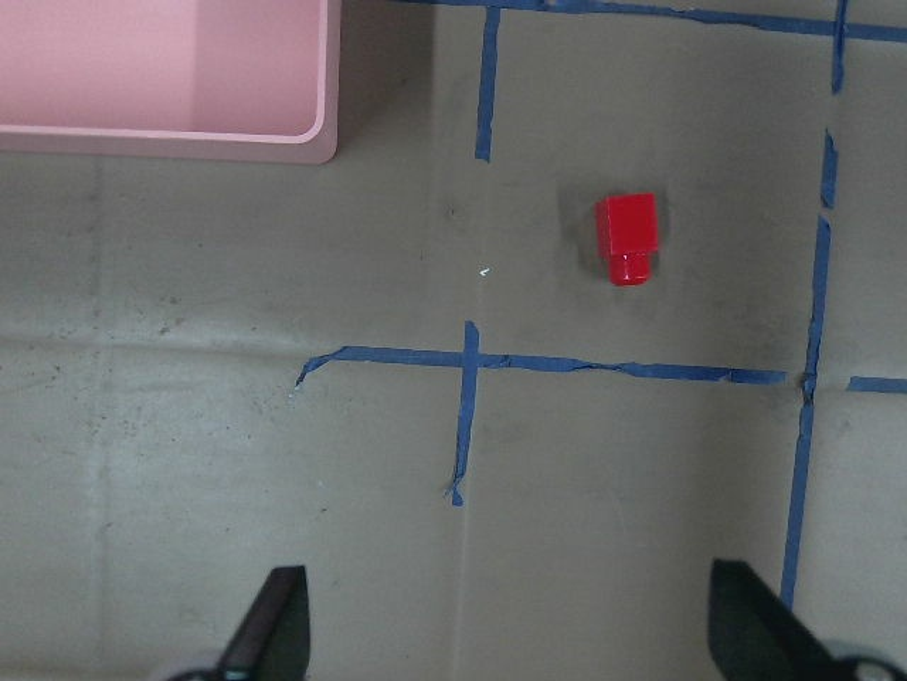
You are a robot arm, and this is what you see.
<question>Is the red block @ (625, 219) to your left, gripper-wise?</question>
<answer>no</answer>
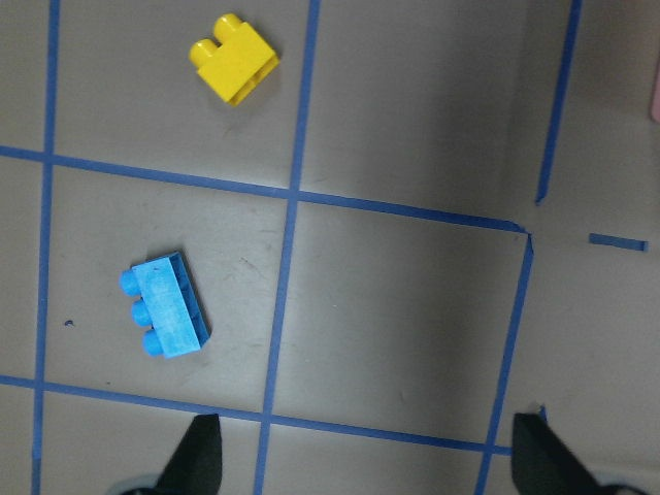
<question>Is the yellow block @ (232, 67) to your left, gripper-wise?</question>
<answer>yes</answer>
